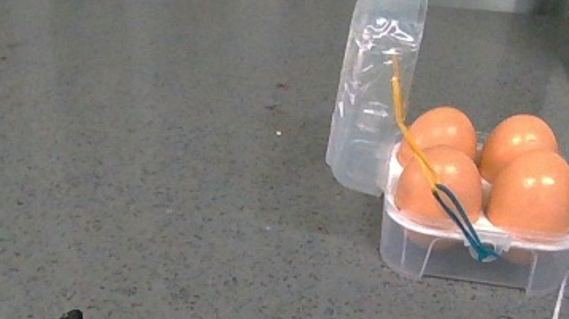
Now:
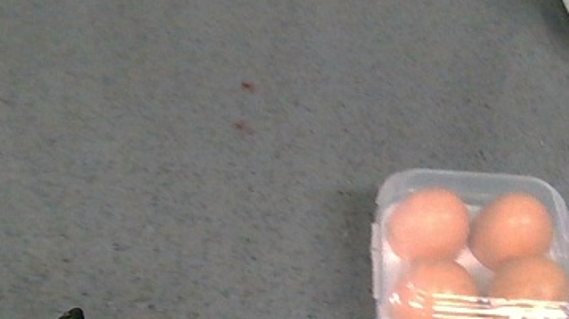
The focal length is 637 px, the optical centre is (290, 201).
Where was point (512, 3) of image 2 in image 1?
[534, 53]
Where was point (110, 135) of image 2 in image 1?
[153, 107]
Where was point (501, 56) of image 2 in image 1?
[522, 82]
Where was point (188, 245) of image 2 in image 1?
[211, 175]
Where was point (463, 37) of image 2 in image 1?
[486, 69]
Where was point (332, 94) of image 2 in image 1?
hidden
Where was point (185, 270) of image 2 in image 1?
[205, 191]
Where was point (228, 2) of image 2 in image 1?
[272, 38]
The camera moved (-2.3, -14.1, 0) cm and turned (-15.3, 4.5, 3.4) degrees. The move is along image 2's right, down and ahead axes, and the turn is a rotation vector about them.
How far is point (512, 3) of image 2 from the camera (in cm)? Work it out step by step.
Match in image 1: (534, 53)
Lens distortion: small
Corrected for the turn = (534, 53) rotated by (15.3, -4.5, -3.4) degrees = (486, -151)
Shift in y = -151 - 3 = -154 px
Pixels from centre = -151 - 201 = -352 px
Depth = (focal length × move down - pixels from centre × move ahead) / shift = (637 × (-14.1) - (-352) × 0) / (-154) = (-8981.7 - 0) / (-154) = -8981.7 / (-154) = 58.3 cm
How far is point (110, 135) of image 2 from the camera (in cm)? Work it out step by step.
Match in image 1: (153, 107)
Lens distortion: small
Corrected for the turn = (153, 107) rotated by (15.3, -4.5, -3.4) degrees = (75, -72)
Shift in y = -72 - 135 = -207 px
Pixels from centre = -72 - 201 = -273 px
Depth = (focal length × move down - pixels from centre × move ahead) / shift = (637 × (-14.1) - (-273) × 0) / (-207) = (-8981.7 - 0) / (-207) = -8981.7 / (-207) = 43.4 cm
